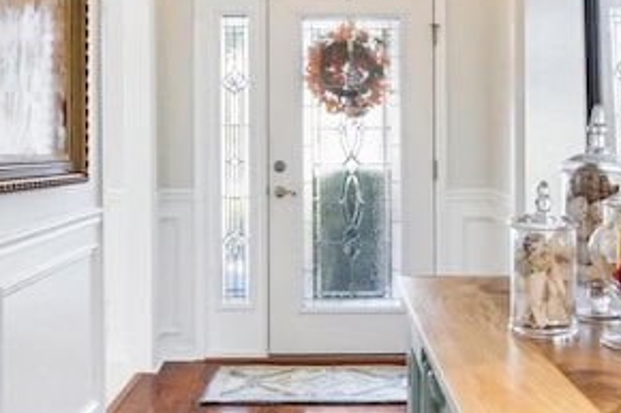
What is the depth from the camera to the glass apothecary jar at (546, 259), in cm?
150.9
